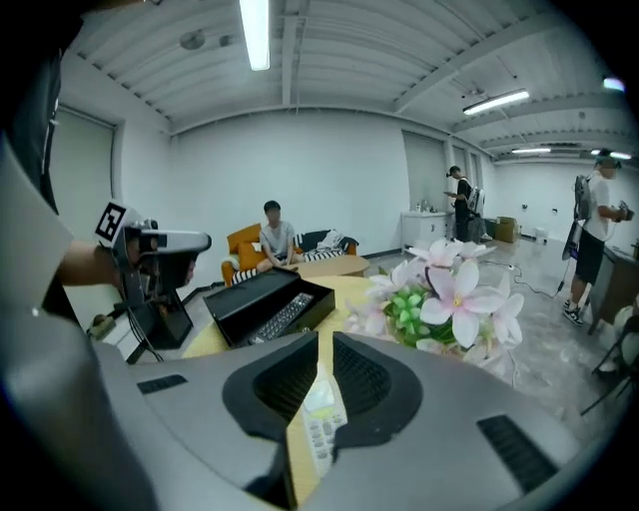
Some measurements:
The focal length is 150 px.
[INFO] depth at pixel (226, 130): 1.71 m.
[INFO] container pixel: (263, 298)
